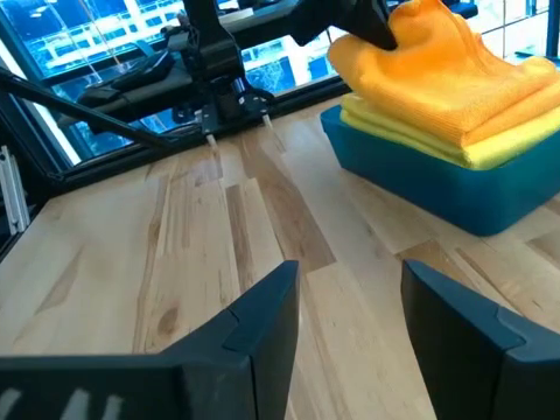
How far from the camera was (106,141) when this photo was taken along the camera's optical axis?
2.631 feet

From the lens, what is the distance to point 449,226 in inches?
12.26

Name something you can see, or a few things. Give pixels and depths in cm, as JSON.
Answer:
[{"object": "teal bin", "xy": [487, 175], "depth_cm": 25.3}]

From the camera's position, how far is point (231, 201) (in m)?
0.48

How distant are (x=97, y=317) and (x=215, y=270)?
115 millimetres

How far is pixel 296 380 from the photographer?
239mm

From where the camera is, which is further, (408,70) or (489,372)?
(408,70)

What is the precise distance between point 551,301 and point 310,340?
15.9 centimetres

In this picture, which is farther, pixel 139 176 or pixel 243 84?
pixel 243 84

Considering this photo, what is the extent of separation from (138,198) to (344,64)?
37.3 cm

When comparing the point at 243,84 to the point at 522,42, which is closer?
the point at 243,84

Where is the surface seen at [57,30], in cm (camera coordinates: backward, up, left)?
(-336.7, 150.4, 185.3)

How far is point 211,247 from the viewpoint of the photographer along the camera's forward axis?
1.332 feet

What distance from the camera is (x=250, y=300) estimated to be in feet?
0.26

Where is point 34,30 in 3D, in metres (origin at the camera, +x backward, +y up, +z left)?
(-3.349, 1.486, 2.024)

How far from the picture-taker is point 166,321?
0.33 metres

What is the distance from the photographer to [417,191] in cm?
33.8

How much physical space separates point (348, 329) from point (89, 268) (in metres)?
0.33
